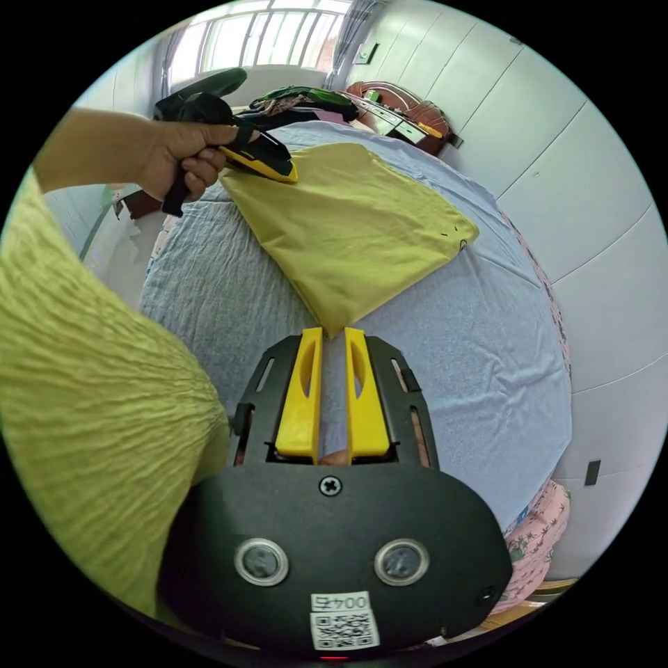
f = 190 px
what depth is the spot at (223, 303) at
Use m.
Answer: around 0.198 metres
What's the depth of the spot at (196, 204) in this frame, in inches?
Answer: around 8.9 inches
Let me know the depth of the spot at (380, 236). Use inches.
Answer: around 11.3 inches
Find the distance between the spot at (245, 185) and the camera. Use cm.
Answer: around 23.3 centimetres
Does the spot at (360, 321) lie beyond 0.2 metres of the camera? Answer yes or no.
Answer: yes
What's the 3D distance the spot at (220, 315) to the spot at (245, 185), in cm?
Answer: around 22.2 centimetres
